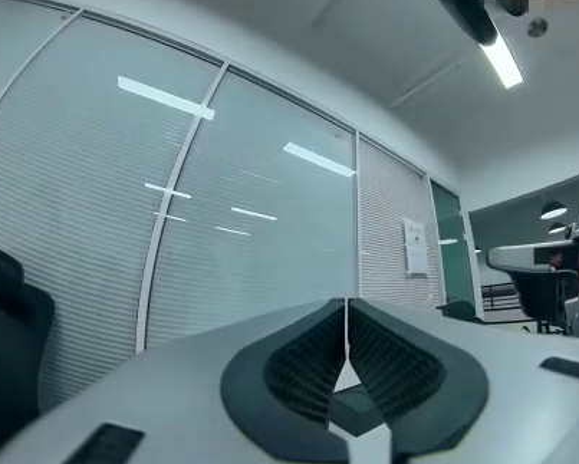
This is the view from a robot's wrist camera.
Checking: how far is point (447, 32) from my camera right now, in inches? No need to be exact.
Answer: About 54 inches from the camera.
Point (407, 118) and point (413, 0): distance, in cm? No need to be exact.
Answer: Best guess: 139 centimetres.
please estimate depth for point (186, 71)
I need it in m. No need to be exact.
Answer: 1.06 metres or so.
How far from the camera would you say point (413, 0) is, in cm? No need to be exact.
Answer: Its depth is about 120 centimetres.
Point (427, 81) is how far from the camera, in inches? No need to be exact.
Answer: I'd say 64 inches.
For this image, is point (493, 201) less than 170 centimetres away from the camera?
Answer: no
